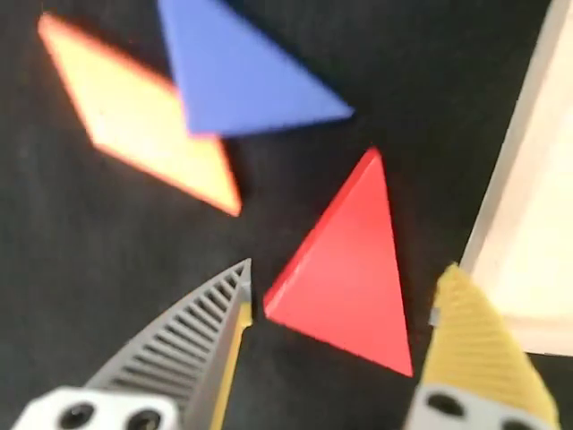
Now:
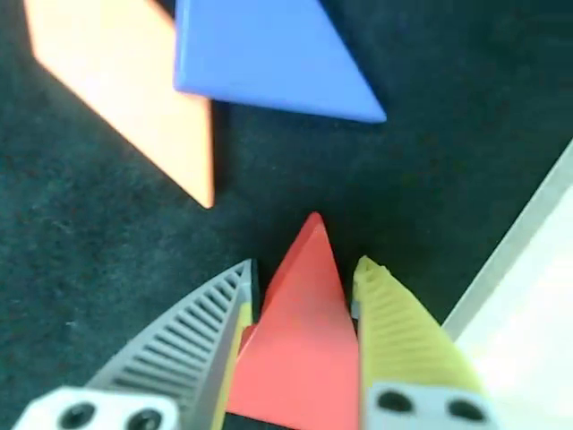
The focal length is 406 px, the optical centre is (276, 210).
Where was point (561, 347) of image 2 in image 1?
[551, 256]
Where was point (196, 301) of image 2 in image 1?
on the gripper
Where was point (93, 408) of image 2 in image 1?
on the gripper
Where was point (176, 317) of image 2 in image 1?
on the gripper
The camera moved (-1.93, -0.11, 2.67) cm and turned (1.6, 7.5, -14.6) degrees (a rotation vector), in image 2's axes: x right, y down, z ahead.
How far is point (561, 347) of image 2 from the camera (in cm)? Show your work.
In image 1: (551, 256)
Lens distortion: small
Without the rotation = (551, 256) rotated by (-1.6, -7.5, 14.6) degrees = (461, 321)
Disparity in x = 461 - 561 = -100 px
Pixels from centre = 461 - 276 = 185 px
Depth = (focal length × move right - pixels from centre × move ahead) / disparity = (406 × (-1.93) - 185 × 2.67) / (-100) = (-783.58 - 493.95) / (-100) = -1277.53 / (-100) = 12.8 cm
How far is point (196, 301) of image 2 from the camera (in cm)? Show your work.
In image 1: it moves with the camera, so can't triangulate
Depth by eye ≈ 10.4 cm
